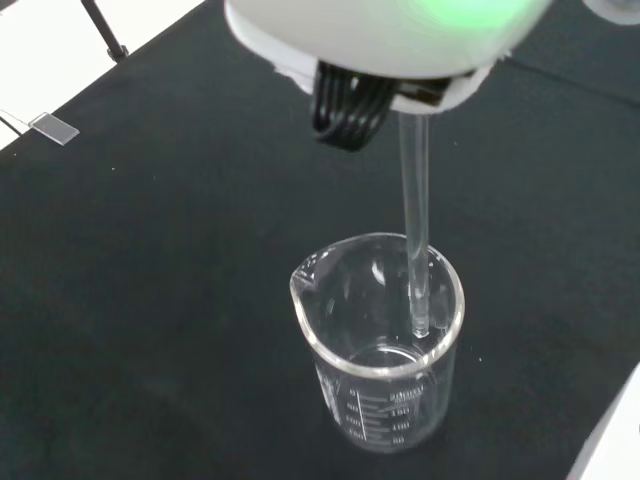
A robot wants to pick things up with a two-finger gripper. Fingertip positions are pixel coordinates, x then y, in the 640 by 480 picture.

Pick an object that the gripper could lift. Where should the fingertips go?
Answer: [[277, 341], [485, 325]]

